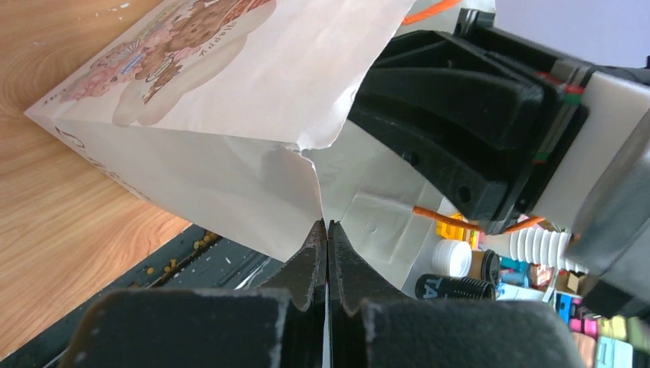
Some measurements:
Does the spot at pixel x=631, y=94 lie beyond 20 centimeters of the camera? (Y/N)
N
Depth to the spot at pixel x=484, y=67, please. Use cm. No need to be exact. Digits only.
14
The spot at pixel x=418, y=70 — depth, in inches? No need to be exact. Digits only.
6
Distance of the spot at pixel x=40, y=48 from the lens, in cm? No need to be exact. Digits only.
26
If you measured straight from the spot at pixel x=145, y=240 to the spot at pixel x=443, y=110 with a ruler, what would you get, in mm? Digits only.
307
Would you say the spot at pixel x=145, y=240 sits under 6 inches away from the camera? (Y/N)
N
